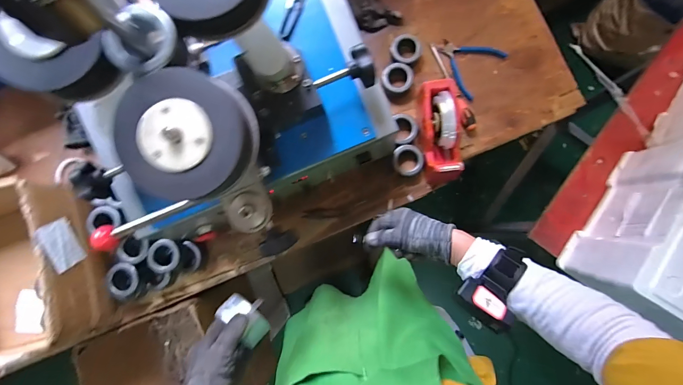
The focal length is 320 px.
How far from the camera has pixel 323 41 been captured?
0.54 m

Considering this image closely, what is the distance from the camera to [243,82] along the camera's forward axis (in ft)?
1.57

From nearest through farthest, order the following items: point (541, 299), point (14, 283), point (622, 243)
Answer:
point (541, 299) → point (622, 243) → point (14, 283)

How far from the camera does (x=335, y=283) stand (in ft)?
4.18

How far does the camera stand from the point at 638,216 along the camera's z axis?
51.4 cm

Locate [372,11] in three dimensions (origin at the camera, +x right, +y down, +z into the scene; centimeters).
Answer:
(7.0, -40.9, 72.8)

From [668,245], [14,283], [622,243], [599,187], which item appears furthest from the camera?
[14,283]

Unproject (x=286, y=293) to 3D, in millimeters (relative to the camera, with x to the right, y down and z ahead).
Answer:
(-220, 405, 1306)

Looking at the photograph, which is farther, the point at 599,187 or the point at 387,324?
the point at 599,187

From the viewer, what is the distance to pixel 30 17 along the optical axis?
0.859 feet

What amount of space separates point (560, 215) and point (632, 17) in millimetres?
878

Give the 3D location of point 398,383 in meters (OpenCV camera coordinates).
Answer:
(0.058, 0.192, 0.323)

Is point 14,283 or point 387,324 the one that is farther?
point 14,283

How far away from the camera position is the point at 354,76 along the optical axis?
1.628ft

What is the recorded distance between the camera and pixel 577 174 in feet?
2.07

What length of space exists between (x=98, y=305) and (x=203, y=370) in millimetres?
446

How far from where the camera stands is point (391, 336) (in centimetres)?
42.8

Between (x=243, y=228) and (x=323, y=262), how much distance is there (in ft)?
2.91

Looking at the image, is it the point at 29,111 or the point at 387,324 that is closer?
the point at 387,324

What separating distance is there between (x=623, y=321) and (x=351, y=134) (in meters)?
0.41

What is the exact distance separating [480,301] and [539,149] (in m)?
0.92

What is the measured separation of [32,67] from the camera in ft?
1.11

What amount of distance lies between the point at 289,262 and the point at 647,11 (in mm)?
1474
